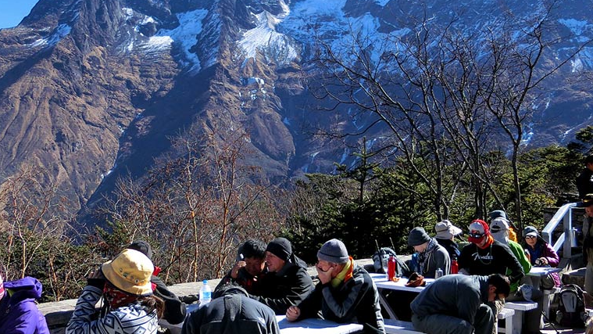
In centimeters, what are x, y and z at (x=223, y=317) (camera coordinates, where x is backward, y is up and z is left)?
(-345, -77, 37)

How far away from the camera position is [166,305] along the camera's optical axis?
4.58 m

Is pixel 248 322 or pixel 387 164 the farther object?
pixel 387 164

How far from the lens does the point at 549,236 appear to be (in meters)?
9.08

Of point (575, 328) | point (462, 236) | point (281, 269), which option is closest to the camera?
point (281, 269)

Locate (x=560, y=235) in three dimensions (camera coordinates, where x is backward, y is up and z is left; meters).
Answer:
(-10.16, -1.07, -4.15)

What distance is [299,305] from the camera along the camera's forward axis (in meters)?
4.73

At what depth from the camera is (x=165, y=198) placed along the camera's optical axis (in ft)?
81.5

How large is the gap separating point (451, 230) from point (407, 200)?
7951mm

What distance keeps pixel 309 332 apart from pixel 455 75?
1112 centimetres

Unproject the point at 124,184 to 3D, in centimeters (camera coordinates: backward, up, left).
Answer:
(-2586, -68, 658)

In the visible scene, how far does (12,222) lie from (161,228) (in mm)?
7411

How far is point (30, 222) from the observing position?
22402 millimetres

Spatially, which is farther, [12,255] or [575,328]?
[12,255]

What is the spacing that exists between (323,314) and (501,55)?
32.8 feet

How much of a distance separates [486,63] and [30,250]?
510 inches

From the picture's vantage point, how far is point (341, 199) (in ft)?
60.4

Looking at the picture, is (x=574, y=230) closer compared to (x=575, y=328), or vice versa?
(x=575, y=328)

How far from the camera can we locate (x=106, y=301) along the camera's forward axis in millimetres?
3388

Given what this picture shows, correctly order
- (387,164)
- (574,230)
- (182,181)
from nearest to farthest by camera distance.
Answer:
(574,230) → (387,164) → (182,181)

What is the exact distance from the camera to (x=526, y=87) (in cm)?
1231

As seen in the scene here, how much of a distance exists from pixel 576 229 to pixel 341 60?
604 cm

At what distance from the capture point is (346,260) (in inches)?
183
